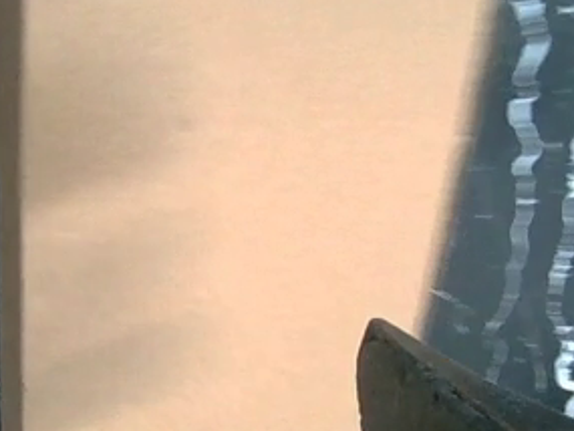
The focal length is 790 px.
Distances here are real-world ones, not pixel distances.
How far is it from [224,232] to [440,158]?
7.1 cm

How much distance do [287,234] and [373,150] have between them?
1.33 inches

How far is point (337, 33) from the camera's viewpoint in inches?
8.08

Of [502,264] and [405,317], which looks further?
[502,264]

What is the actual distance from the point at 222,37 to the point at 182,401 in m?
0.10

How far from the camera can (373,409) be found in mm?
137

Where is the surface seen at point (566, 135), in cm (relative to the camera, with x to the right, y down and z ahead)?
(10.4, -3.0, 31.7)

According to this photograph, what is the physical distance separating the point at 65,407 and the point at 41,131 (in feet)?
0.25

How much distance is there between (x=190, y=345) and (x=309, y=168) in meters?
0.06

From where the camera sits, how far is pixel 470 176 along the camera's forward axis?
298 mm

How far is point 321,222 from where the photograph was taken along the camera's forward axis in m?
0.23

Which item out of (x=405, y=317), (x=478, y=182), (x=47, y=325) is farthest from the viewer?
(x=478, y=182)

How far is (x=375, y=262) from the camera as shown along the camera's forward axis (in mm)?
243

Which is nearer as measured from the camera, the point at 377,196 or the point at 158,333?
the point at 158,333

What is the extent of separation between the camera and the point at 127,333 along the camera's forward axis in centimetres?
20.5

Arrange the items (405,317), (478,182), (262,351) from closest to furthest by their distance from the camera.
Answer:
1. (262,351)
2. (405,317)
3. (478,182)

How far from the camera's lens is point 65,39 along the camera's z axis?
0.17 m

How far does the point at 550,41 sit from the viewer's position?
0.29 meters

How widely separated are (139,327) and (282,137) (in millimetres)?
62

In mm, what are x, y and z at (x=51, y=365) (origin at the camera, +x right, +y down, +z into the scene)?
(-61, 39, 197)

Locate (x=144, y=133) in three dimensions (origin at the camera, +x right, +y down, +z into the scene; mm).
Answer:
(-34, -19, 186)

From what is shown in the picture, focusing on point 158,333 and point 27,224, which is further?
point 158,333

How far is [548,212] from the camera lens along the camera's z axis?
328mm
